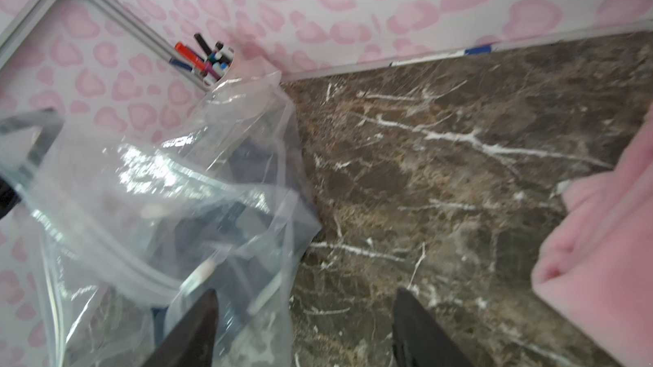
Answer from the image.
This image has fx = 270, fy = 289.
finger-to-pink fleece blanket at (627, 242) gap:
23.7 cm
